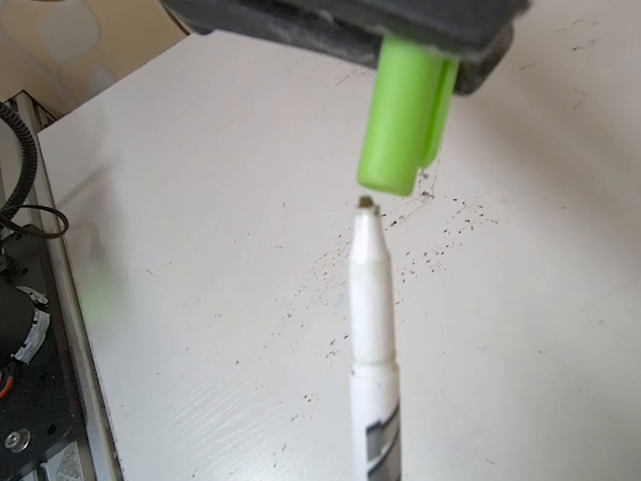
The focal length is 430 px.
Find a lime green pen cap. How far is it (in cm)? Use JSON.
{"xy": [401, 118], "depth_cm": 7.4}
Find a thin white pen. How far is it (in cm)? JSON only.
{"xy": [374, 316], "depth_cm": 8.0}
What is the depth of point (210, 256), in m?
0.331
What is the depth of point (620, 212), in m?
0.272
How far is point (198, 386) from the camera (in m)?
0.285
